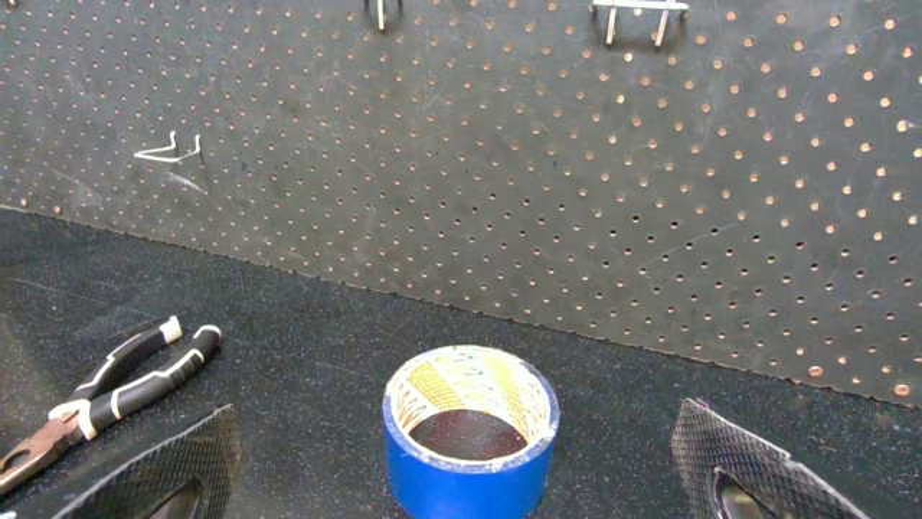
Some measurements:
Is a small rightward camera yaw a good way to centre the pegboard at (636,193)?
Yes.
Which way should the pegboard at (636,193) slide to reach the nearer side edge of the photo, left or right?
Right.
